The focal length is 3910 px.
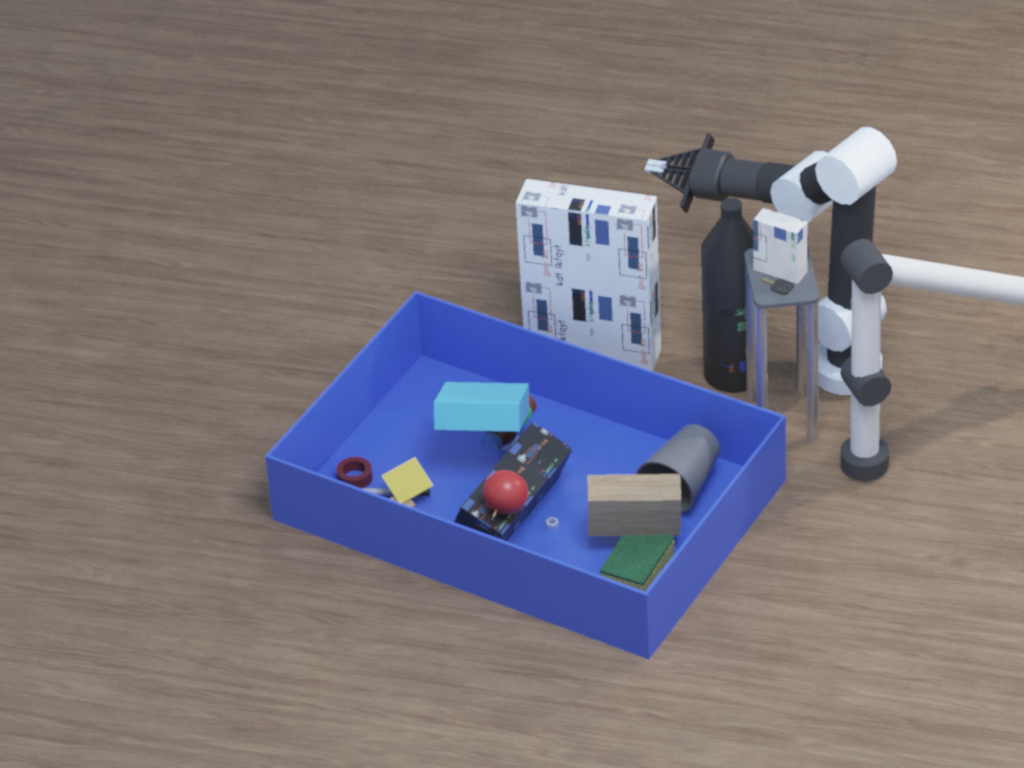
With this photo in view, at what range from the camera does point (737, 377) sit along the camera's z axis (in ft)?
18.384

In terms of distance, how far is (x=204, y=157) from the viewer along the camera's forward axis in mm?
6106

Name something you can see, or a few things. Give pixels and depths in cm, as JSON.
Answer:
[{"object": "box", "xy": [535, 469], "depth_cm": 540.5}]

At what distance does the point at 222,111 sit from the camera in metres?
6.195

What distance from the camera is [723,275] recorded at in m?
5.482

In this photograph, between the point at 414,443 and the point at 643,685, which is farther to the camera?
the point at 414,443

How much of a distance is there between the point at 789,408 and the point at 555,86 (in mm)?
859

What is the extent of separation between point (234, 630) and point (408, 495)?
32.4cm

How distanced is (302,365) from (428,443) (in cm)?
26.4

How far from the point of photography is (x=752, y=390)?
18.345 ft

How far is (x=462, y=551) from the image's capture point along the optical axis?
5.289 meters

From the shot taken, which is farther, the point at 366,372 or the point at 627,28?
the point at 627,28

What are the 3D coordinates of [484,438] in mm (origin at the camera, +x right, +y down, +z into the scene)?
(-39, 76, 5470)

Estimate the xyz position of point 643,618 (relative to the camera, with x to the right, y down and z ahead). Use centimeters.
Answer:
(17.4, 31.1, 517.6)

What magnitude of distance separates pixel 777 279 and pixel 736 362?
0.765ft

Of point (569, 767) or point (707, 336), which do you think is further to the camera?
point (707, 336)

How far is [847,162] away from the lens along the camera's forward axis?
5.331 m

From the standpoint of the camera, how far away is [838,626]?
5252 millimetres
